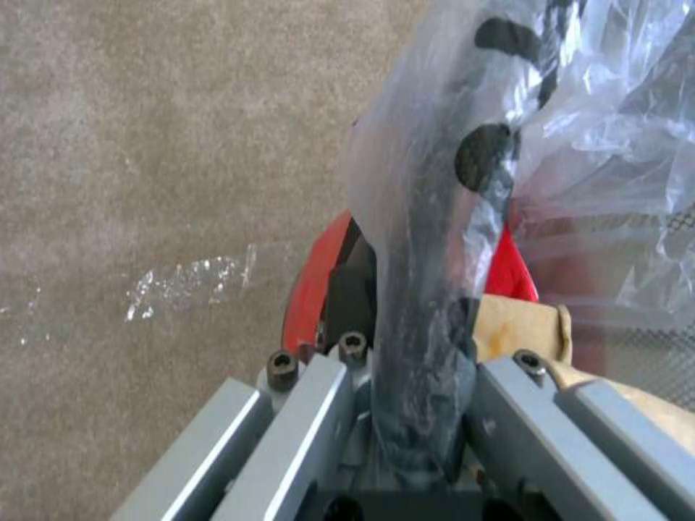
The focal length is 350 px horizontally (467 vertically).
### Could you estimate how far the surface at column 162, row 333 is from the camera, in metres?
0.420 metres

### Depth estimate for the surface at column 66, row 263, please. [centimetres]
40.4 centimetres

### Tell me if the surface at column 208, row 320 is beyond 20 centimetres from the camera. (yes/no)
yes

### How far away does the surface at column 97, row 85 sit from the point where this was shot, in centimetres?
44.7 centimetres

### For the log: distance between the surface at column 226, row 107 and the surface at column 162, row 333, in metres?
0.242 metres

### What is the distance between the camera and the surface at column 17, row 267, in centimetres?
38.9 centimetres

